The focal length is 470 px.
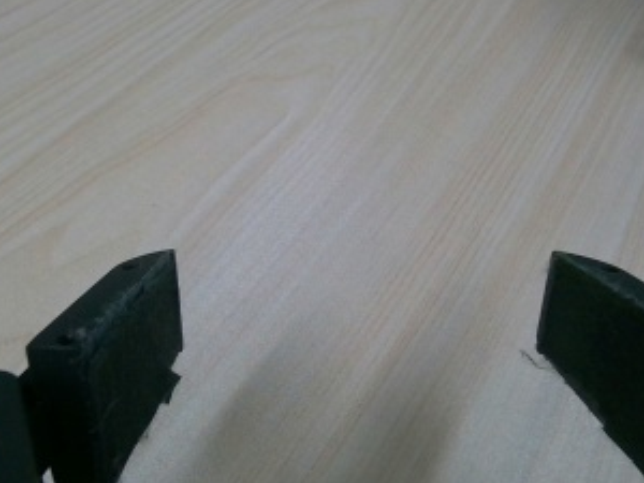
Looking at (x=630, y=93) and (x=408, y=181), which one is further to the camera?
(x=630, y=93)

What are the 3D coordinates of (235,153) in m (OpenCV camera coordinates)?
(-0.032, -0.032, 0.170)

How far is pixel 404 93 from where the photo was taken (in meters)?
0.19

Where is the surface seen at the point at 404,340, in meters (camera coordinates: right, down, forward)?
(0.024, 0.029, 0.137)

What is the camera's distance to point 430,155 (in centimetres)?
17.4

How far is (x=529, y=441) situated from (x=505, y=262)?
0.05 meters

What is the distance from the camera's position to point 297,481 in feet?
0.38

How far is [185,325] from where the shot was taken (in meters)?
0.14

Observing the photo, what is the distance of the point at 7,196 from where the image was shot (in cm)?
15.7

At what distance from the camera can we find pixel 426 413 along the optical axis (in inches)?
4.98

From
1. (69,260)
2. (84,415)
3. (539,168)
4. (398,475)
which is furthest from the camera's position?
(539,168)

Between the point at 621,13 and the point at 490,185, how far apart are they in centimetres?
13.8

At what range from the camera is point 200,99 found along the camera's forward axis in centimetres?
18.3

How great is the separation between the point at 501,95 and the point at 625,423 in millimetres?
150

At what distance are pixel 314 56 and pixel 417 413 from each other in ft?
0.49

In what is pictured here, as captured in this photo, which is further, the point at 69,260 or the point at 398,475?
the point at 69,260

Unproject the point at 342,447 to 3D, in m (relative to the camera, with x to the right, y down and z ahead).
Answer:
(0.005, 0.054, 0.121)

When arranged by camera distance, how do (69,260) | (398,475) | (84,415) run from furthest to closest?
(69,260), (398,475), (84,415)

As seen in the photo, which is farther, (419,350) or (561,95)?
(561,95)

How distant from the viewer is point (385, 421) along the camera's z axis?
125 mm

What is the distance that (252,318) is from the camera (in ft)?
0.45

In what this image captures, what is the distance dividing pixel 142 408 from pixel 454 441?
8.3cm

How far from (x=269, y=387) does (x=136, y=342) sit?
59 mm
